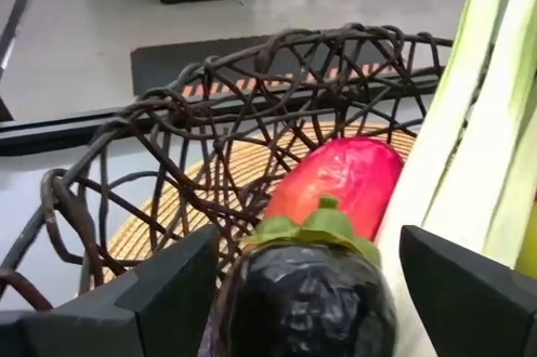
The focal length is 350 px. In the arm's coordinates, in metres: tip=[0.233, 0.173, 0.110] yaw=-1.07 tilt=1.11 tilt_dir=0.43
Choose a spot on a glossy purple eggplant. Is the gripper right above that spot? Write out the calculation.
Glossy purple eggplant: at (303, 312)
Spot straight below the gripper: (307, 251)
Error right in the image ≈ -0.002 m
Error up in the image ≈ -0.020 m
Image right, in the arm's axes = (cos(yaw), sin(yaw)) = (cos(-1.07), sin(-1.07)) = (0.480, -0.877)
Image up, in the arm's axes = (-sin(yaw), cos(yaw)) = (0.877, 0.480)
Move = error right × image right + error up × image up = -0.002 × (0.480, -0.877) + (-0.020) × (0.877, 0.480) = (-0.018, -0.008) m
Goal = tip + move = (0.233, 0.173) + (-0.018, -0.008) = (0.215, 0.165) m
Length of the move = √((-0.018)² + (-0.008)²) = 0.01970 m
Lined up (within 0.02 m)? 0.01970 < 0.02, so yes
